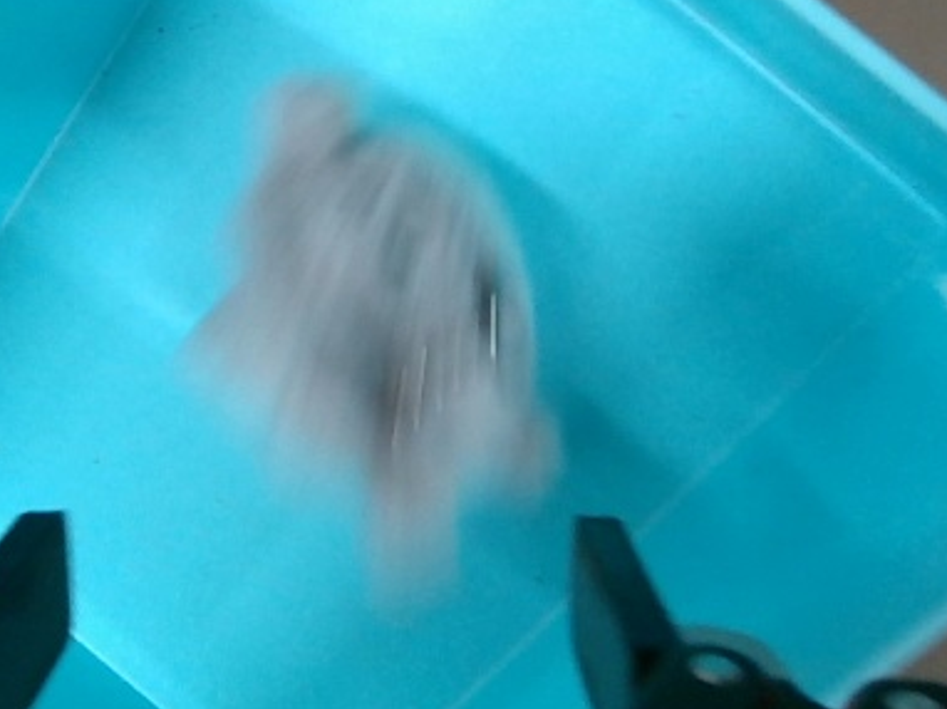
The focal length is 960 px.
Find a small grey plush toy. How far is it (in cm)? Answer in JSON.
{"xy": [368, 330], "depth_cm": 27.5}
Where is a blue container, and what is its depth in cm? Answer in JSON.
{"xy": [854, 365], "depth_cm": 26.1}
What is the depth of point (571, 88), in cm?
27.2
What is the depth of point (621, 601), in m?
0.125
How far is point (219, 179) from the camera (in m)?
0.299
